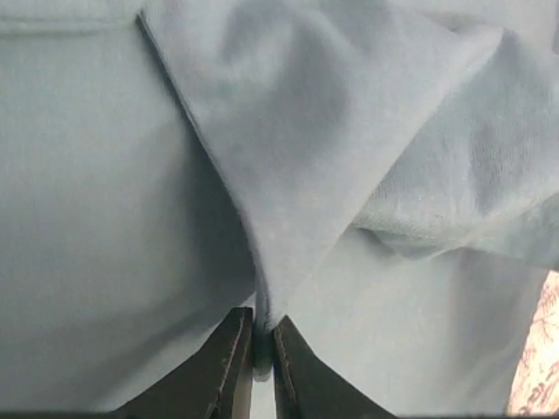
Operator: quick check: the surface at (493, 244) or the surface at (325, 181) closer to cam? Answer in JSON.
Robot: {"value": "surface at (325, 181)"}
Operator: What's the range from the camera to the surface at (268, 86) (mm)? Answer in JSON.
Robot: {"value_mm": 147}
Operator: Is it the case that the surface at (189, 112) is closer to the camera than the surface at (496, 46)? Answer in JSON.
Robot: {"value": true}
